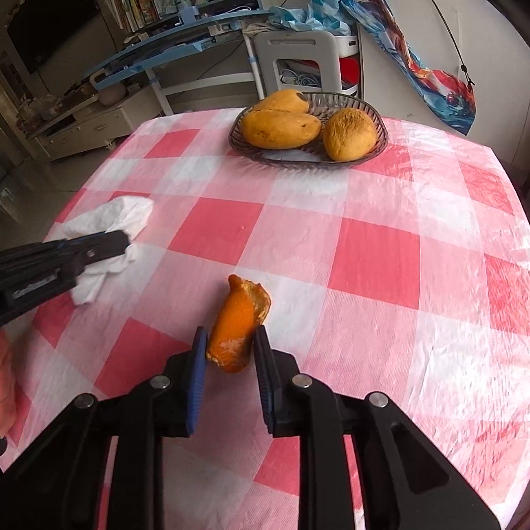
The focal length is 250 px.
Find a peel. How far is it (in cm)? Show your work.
Location: (239, 322)
Endpoints: (222, 370), (253, 281)
Size in the image = √((253 − 222)² + (370 − 281)²) = 94 px
True size ≈ 4.8 cm
Distance from the camera = focal length × true size / size in the image = 250 × 4.8 / 94 = 12.8 cm
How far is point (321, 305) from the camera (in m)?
0.127
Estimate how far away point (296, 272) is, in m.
0.141
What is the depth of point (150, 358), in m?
0.136
